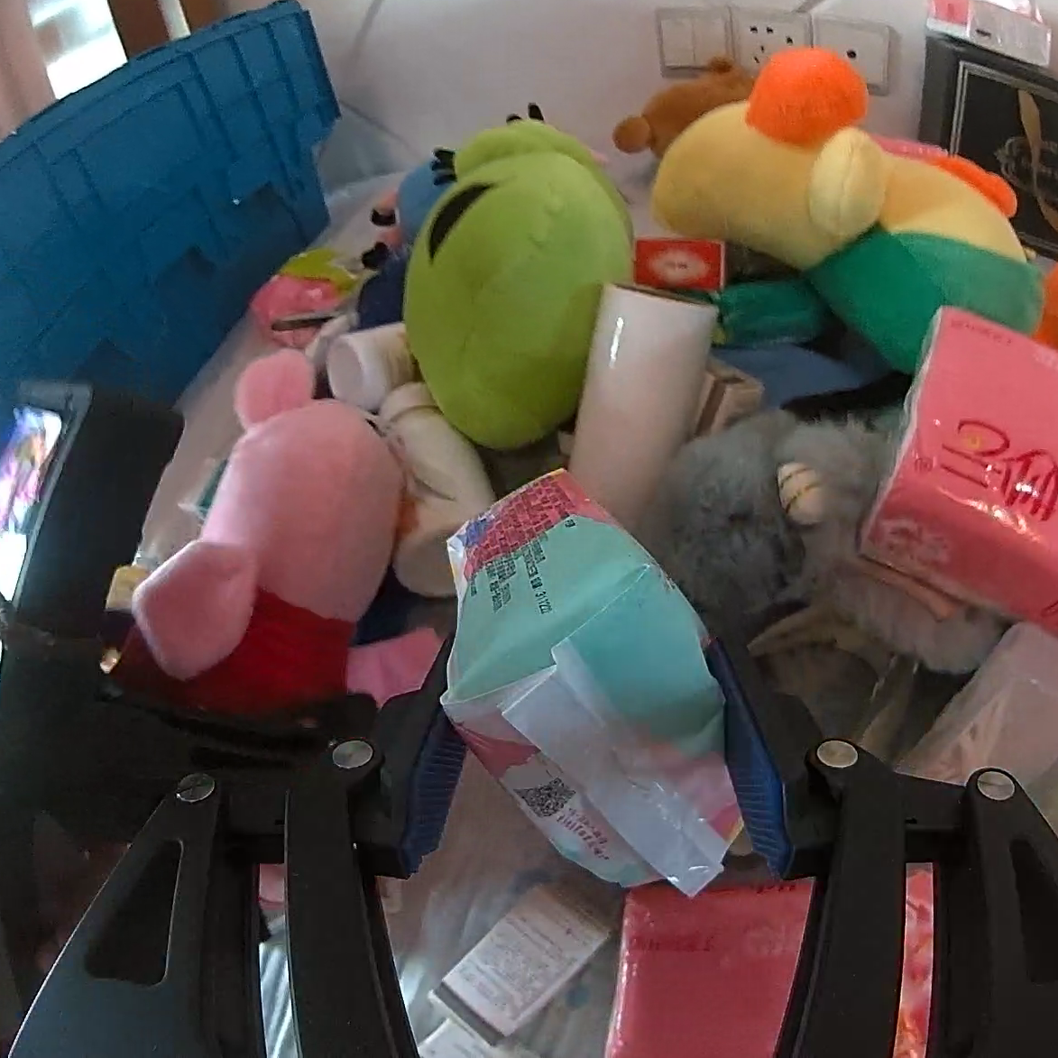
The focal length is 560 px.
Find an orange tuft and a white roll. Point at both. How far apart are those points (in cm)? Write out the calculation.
Orange tuft: pixel (805, 96), depth ≈ 14.1 cm
White roll: pixel (644, 391), depth ≈ 20.1 cm
Offset in the image plane ≈ 11.0 cm
Depth offset = 20.1 − 14.1 = 6.0 cm
Straight-line distance = √(offset in the image plane² + depth offset²) = √(11.0² + 6.0²) = 12.5 cm
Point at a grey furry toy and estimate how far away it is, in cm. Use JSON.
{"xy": [752, 509], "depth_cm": 16.7}
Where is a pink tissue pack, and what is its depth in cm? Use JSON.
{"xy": [1041, 500], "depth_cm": 11.3}
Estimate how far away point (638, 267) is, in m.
0.232
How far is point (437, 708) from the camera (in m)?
0.088
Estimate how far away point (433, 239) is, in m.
0.197
